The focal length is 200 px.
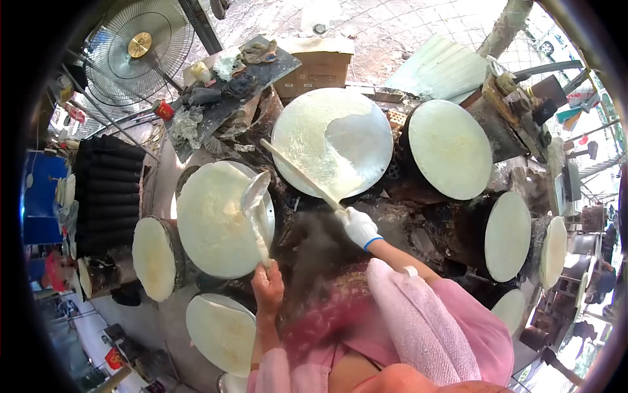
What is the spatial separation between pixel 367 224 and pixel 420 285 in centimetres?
27.1

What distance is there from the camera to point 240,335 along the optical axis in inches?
22.50

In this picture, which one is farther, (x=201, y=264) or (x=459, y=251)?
(x=459, y=251)

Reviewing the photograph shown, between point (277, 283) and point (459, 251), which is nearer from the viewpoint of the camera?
point (277, 283)

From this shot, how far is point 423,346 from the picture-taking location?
0.552ft

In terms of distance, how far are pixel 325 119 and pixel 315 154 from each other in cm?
12.5

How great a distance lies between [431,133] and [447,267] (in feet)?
2.659

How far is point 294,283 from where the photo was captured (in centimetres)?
131.1

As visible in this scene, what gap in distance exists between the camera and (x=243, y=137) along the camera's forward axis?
29.13 inches

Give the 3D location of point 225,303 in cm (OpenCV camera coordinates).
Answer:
(-35.8, 32.7, 57.7)

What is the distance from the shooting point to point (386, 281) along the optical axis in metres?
0.310

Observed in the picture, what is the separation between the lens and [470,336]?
0.541 feet

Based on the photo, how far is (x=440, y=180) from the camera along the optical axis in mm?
593

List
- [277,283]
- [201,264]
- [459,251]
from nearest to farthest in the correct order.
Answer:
[277,283], [201,264], [459,251]

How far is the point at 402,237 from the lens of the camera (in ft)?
4.536

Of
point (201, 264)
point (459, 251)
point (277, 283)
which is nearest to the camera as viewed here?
point (277, 283)

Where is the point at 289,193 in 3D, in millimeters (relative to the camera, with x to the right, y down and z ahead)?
(-167, -65, 838)

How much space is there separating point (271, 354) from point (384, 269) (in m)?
0.242

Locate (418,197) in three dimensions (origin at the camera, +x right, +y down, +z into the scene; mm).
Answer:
(406, -51, 852)

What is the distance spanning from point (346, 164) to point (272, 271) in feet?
1.231

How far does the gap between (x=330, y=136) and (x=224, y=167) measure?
349 mm

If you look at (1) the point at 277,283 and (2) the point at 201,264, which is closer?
(1) the point at 277,283

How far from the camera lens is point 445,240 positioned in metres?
0.922
